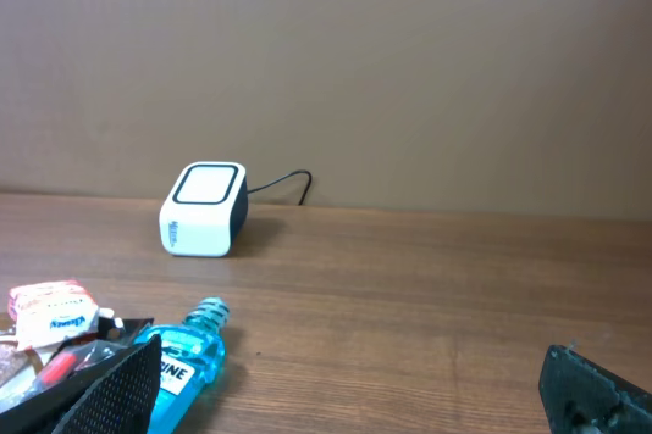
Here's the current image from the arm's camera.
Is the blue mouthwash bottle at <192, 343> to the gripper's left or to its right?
I'm going with left.
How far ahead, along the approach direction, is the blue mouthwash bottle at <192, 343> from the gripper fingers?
16.6 centimeters more.
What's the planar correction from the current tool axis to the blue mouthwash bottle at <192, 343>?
The gripper should go 12.4 centimeters left and 14.5 centimeters down.
